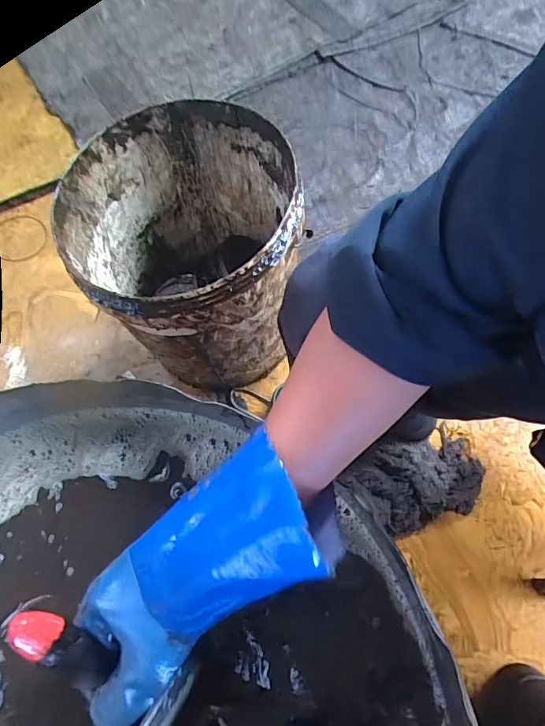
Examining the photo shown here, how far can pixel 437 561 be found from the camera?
657 mm

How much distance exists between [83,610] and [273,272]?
15.16 inches

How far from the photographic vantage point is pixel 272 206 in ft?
2.332

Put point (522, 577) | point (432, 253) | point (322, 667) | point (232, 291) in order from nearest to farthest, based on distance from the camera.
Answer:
point (432, 253) < point (322, 667) < point (232, 291) < point (522, 577)

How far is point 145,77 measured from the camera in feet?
3.465

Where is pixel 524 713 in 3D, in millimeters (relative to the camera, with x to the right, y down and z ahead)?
(291, 404, 530)

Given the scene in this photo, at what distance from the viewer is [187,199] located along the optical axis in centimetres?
75.0

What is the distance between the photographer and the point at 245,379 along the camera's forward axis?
2.513ft

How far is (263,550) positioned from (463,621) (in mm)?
531

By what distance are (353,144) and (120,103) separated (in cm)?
56.2

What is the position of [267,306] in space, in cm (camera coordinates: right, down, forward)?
(-0.7, -7.5, 61.5)

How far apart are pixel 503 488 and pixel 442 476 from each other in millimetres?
96

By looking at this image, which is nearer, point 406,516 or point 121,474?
point 121,474

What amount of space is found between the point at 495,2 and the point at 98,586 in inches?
42.89

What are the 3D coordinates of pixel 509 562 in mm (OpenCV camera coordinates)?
(337, 284, 654)

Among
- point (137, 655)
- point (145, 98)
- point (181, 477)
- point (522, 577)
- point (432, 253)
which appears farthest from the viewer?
point (145, 98)

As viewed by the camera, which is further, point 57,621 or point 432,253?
point 57,621

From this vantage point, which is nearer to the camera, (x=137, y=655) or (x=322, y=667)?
(x=137, y=655)

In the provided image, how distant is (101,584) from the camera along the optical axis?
11.44 inches

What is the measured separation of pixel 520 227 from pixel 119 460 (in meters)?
0.384

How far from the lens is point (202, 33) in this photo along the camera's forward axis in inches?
42.90

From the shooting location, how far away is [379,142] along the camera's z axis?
883 mm

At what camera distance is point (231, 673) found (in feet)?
1.232
